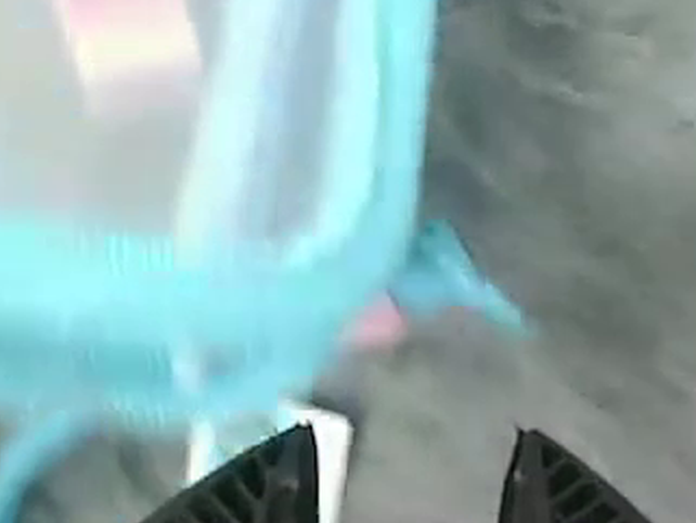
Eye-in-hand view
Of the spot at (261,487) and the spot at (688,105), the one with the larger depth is the spot at (688,105).
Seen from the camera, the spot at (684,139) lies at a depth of 18.1 centimeters.
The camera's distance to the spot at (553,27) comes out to 18.6 centimeters.
